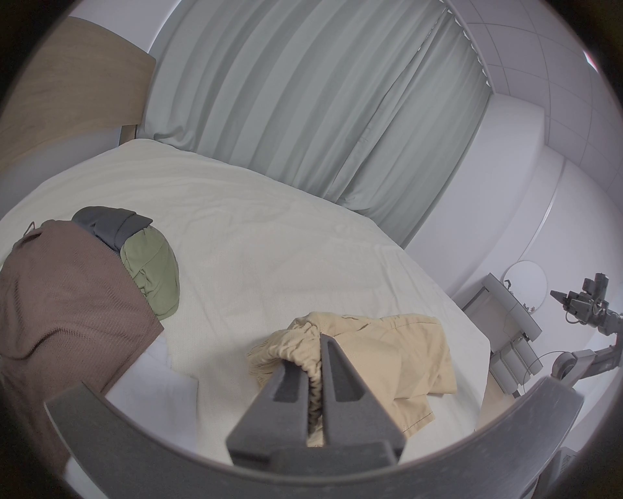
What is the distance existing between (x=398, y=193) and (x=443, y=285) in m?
1.24

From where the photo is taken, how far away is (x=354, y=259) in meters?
0.60

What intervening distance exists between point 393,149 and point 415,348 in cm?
148.5

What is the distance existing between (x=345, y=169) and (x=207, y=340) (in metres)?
1.32

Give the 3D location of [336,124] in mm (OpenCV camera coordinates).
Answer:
(175, -868, 992)

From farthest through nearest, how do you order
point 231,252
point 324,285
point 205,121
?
point 205,121
point 324,285
point 231,252

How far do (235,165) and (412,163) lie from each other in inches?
59.59

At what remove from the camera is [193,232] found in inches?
12.20

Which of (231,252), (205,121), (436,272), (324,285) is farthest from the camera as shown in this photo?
(436,272)

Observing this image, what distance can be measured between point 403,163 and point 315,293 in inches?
59.68

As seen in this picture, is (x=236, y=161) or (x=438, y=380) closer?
(x=438, y=380)

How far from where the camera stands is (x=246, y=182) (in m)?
0.75

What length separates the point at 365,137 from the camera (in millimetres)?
1075

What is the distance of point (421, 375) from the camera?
8.12 inches

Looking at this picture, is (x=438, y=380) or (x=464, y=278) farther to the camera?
(x=464, y=278)

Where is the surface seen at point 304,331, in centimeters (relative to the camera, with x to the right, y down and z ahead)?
(-0.4, 4.5, 8.7)

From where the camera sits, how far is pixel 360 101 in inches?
36.09

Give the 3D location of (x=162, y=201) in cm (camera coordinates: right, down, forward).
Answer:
(-37.0, -12.0, 32.4)

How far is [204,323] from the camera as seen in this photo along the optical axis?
0.19m

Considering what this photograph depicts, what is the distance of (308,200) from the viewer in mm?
1028

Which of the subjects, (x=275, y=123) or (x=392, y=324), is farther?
(x=275, y=123)

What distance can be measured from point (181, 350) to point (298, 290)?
22.7cm

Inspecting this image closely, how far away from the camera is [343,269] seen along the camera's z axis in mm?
490
